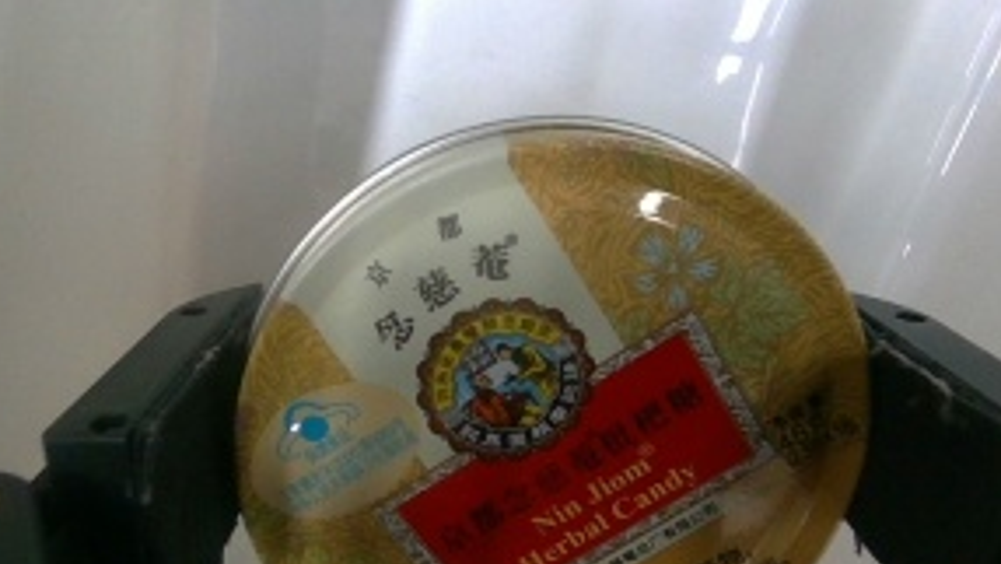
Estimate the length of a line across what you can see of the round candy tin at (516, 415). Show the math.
True size ≈ 6.5 cm
Edges: (239, 415), (866, 415)
Size in the image = 866 − 239 = 627 px
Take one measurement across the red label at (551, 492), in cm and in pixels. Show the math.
True size ≈ 3.4 cm
Edges: (438, 561), (717, 393)
Size in the image = √((717 − 438)² + (561 − 393)²) = 326 px
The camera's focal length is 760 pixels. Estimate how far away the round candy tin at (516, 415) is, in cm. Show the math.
Depth = focal length × true size / size in the image = 760 × 6.5 / 627 = 7.9 cm
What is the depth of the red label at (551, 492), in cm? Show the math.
Depth = focal length × true size / size in the image = 760 × 3.4 / 326 = 7.9 cm
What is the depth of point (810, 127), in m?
0.157
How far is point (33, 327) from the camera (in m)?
0.167
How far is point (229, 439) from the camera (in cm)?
8.4
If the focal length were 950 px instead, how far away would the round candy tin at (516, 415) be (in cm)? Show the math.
Depth = focal length × true size / size in the image = 950 × 6.5 / 627 = 9.8 cm
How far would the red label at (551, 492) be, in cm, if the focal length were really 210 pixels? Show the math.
Depth = focal length × true size / size in the image = 210 × 3.4 / 326 = 2.2 cm
